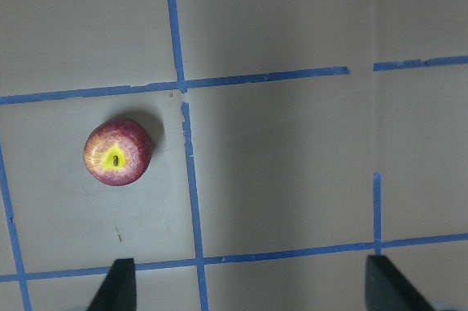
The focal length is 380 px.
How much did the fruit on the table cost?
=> I can't tell its price from the photo.
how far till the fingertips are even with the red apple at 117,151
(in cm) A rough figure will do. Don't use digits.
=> Twenty-five centimetres
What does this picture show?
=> A round, dark red fruit that looks like an apple sits on a grey surface marked with blue lines, with dark gripper parts at the bottom edge.
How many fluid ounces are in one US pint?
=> 16 fluid ounces
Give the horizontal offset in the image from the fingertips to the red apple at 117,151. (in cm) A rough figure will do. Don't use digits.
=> Twelve centimetres left
